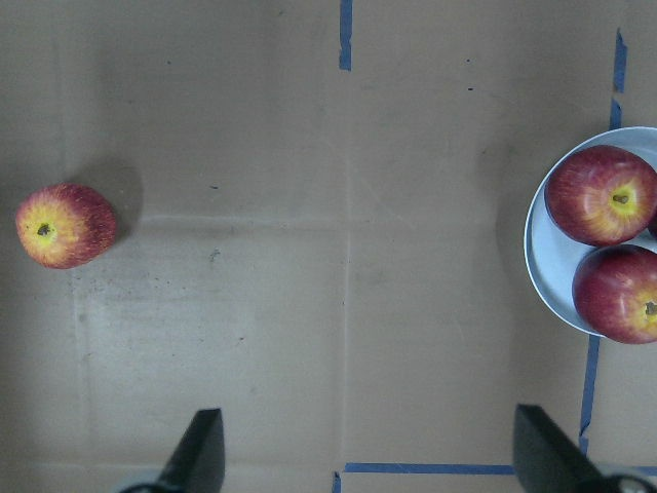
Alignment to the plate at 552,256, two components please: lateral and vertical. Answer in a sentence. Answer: The offset is 18.3 centimeters to the right and 2.0 centimeters up.
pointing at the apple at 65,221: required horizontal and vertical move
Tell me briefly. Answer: About 21.8 centimeters to the left and 5.4 centimeters up.
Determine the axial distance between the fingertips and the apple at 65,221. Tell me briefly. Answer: 21.5 centimeters from the fingertips.
